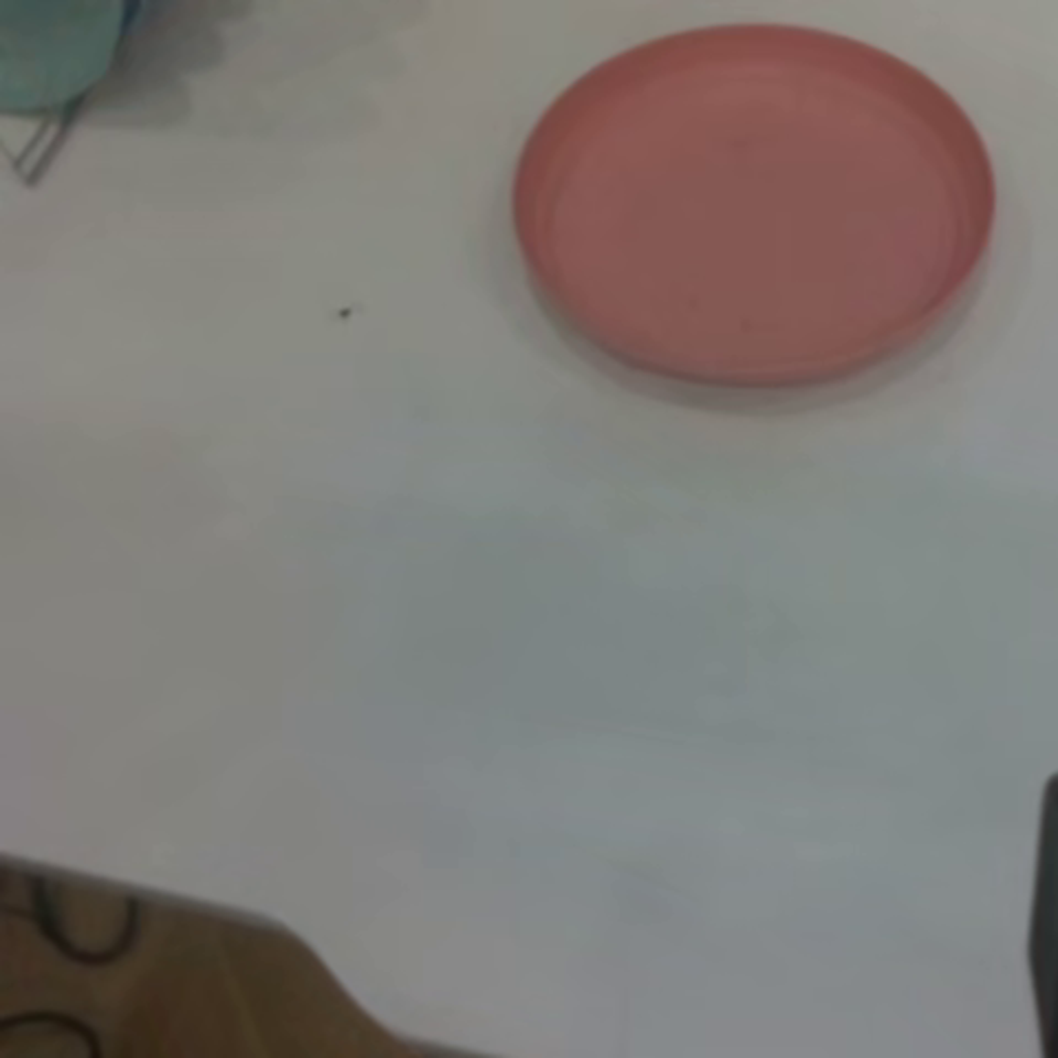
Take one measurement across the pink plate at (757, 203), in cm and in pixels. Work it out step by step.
Actual size: about 20.3 cm
Edges: (516, 206), (992, 206)
Size in the image = 992 - 516 = 476 px
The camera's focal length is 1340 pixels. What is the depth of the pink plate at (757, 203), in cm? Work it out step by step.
Distance from the camera = focal length * actual size / size in the image = 1340 * 20.3 / 476 = 57.1 cm
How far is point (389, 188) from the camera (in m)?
0.608
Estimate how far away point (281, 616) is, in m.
0.494
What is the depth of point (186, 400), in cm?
54.8
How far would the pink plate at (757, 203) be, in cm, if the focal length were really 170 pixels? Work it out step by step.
Distance from the camera = focal length * actual size / size in the image = 170 * 20.3 / 476 = 7.2 cm
